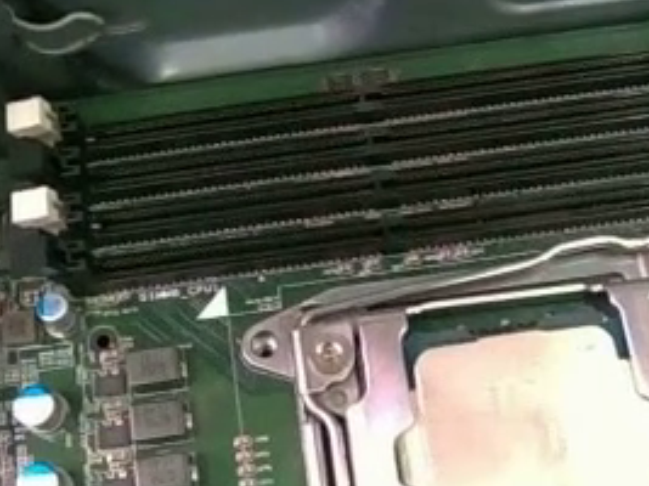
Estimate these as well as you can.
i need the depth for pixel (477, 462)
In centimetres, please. 17.6 cm.
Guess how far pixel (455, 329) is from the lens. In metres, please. 0.190 m.
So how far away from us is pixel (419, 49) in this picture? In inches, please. 8.5 in.
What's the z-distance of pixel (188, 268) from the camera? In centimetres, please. 19.3 cm.
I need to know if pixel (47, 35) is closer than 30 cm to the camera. Yes.
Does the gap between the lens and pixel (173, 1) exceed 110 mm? Yes.
